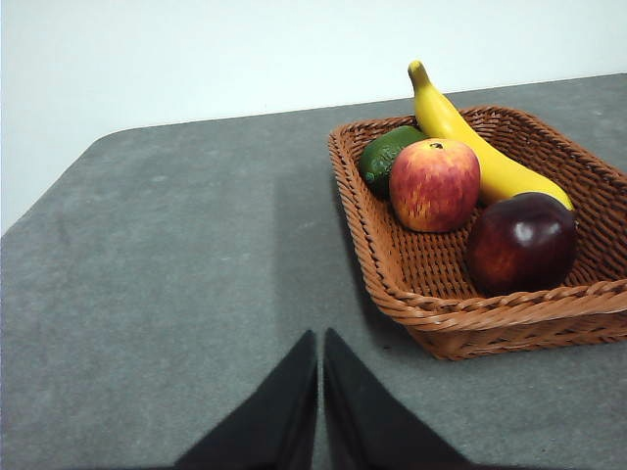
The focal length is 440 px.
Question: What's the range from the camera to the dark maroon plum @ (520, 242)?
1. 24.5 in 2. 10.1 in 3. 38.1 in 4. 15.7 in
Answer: 2

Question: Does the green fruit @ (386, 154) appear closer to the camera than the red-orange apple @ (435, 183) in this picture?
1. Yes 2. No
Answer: 2

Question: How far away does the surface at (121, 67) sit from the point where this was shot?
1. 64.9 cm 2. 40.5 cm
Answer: 1

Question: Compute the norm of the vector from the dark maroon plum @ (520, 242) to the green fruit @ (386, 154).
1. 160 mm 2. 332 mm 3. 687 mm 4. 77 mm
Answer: 1

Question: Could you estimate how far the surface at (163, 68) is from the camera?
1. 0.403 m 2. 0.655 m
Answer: 2

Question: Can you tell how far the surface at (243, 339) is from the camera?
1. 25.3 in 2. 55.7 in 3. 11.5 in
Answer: 3

